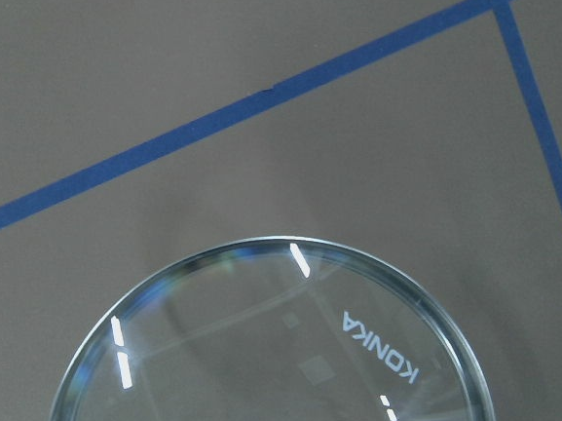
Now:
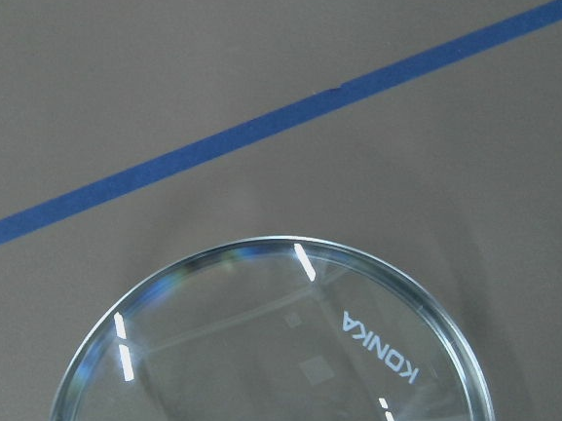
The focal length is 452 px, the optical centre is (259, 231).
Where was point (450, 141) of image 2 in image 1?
[377, 132]
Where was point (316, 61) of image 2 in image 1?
[249, 65]
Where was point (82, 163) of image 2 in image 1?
[40, 167]
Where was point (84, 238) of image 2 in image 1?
[46, 235]
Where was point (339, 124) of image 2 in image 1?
[273, 121]
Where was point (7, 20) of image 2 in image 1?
out of view
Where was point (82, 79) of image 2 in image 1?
[36, 91]
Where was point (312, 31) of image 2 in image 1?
[244, 38]
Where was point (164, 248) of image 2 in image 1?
[119, 241]
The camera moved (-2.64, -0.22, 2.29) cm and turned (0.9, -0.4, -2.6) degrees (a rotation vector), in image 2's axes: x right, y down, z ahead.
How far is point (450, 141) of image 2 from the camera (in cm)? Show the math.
In image 1: (377, 132)
Lens distortion: small
Corrected for the turn = (377, 132) rotated by (-0.9, 0.4, 2.6) degrees = (384, 145)
Parallax in x = 384 - 450 = -66 px
Pixels from centre = 384 - 259 = 125 px
Depth = (focal length * move right - pixels from centre * move ahead) / parallax = (452 * (-2.64) - 125 * 2.29) / (-66) = (-1193.28 - 286.25) / (-66) = -1479.53 / (-66) = 22.4 cm
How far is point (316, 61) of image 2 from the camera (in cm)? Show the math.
In image 1: (249, 65)
Lens distortion: small
Corrected for the turn = (249, 65) rotated by (-0.9, 0.4, 2.6) degrees = (260, 73)
Parallax in x = 260 - 316 = -56 px
Pixels from centre = 260 - 259 = 1 px
Depth = (focal length * move right - pixels from centre * move ahead) / parallax = (452 * (-2.64) - 1 * 2.29) / (-56) = (-1193.28 - 2.29) / (-56) = -1195.57 / (-56) = 21.3 cm
